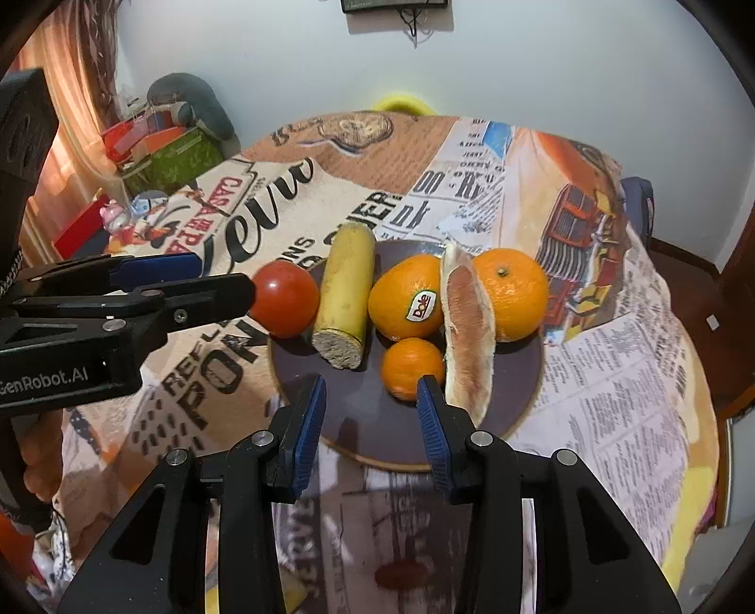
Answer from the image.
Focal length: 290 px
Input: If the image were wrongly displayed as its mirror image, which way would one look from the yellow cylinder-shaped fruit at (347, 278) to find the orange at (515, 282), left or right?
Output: Left.
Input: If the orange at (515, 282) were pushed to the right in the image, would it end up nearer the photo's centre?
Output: No.
